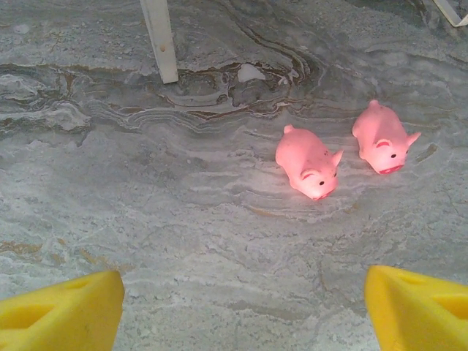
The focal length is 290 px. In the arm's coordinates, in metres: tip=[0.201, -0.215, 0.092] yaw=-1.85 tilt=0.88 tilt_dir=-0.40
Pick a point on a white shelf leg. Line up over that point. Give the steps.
White shelf leg: pixel (155, 28)
Going straight down, the gripper lands at: (222, 293)
Offset right in the picture ~ -0.048 m
Offset up in the picture ~ 0.141 m
Picture right, in the arm's axes = (cos(yaw), sin(yaw)) = (cos(-1.85), sin(-1.85)) = (-0.276, -0.961)
Picture up, in the arm's axes = (-sin(yaw), cos(yaw)) = (0.961, -0.276)
Move = offset right * picture right + offset up * picture up = -0.048 * (-0.276, -0.961) + 0.141 * (0.961, -0.276) = (0.149, 0.007) m
Goal = tip + move = (0.201, -0.215) + (0.149, 0.007) = (0.350, -0.208) m
Distance to move = sqrt(0.149**2 + 0.007**2) = 0.149 m
Lined up already (within 0.02 m)? 0.149 >= 0.02, so no
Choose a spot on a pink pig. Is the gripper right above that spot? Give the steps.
Pink pig: pixel (306, 160)
Going straight down, the gripper lands at: (222, 293)
Offset right in the picture ~ 0.046 m
Offset up in the picture ~ 0.074 m
Picture right, in the arm's axes = (cos(yaw), sin(yaw)) = (cos(-1.85), sin(-1.85)) = (-0.276, -0.961)
Picture up, in the arm's axes = (-sin(yaw), cos(yaw)) = (0.961, -0.276)
Move = offset right * picture right + offset up * picture up = 0.046 * (-0.276, -0.961) + 0.074 * (0.961, -0.276) = (0.058, -0.065) m
Goal = tip + move = (0.201, -0.215) + (0.058, -0.065) = (0.259, -0.280) m
Distance to move = sqrt(0.058**2 + (-0.065)**2) = 0.087 m
Lined up (within 0.02 m)? 0.087 >= 0.02, so no
